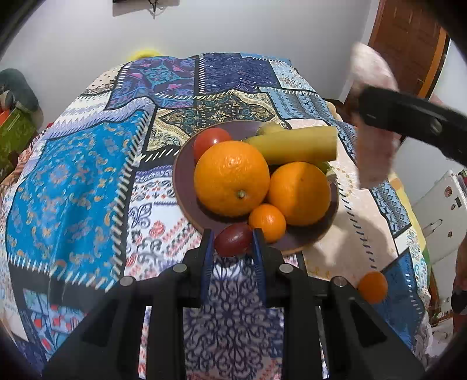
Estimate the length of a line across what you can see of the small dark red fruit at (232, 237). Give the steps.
True size ≈ 2.3 cm
Opposite edges: (229, 225), (237, 254)
Apparent size = √((237 − 229)² + (254 − 225)²) = 30 px
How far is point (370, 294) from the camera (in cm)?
11.5
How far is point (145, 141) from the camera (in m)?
0.23
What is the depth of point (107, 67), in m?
0.73
